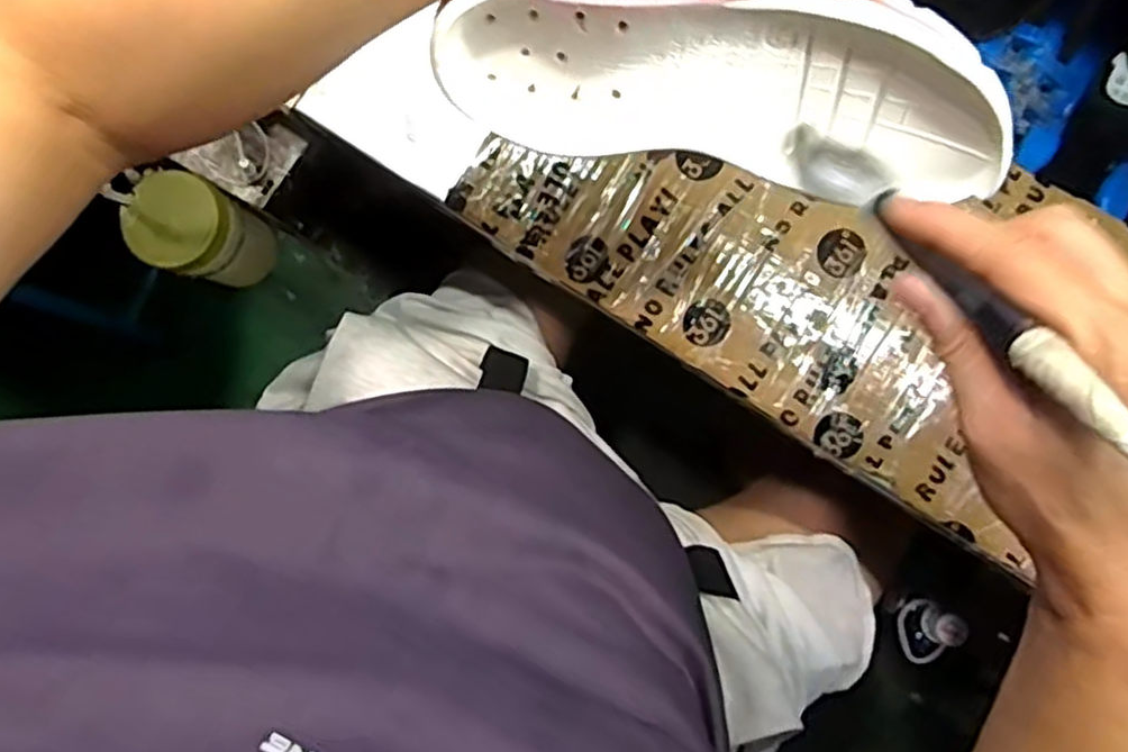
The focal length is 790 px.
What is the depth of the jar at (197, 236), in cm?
63.8
